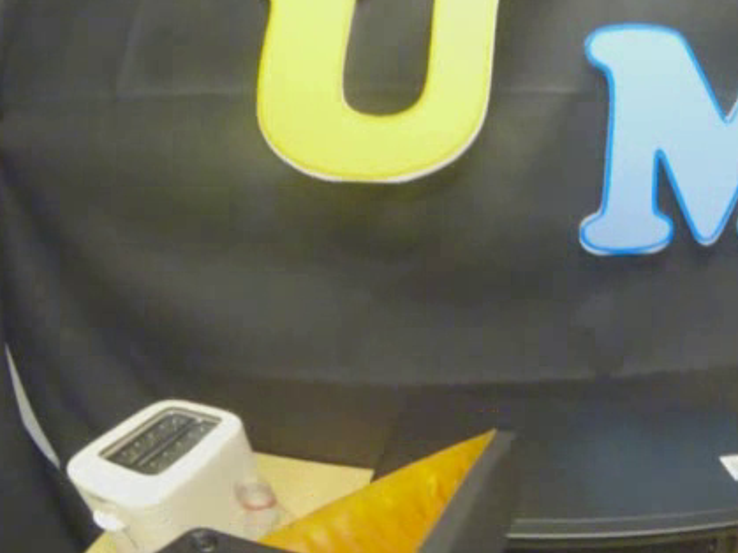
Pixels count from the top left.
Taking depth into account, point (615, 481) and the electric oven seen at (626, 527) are 7.0 centimeters apart.
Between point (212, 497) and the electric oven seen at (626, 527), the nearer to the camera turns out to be the electric oven seen at (626, 527).
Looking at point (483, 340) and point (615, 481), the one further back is point (483, 340).
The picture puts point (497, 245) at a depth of 67.1 centimeters.
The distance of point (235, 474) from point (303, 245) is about 33.2 centimeters.
